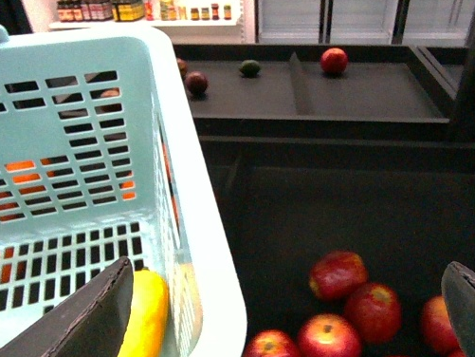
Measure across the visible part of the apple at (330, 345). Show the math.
Actual size ~ 8.3 cm
Edges: (298, 345), (361, 345)
Size in pixels = 361 - 298 = 63 px
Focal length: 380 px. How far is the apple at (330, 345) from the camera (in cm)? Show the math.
Distance from the camera = focal length * actual size / size in pixels = 380 * 8.3 / 63 = 50.1 cm
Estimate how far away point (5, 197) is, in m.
0.350
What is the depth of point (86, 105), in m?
0.319
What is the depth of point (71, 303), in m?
0.079
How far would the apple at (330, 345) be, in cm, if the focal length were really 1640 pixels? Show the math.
Distance from the camera = focal length * actual size / size in pixels = 1640 * 8.3 / 63 = 216.1 cm
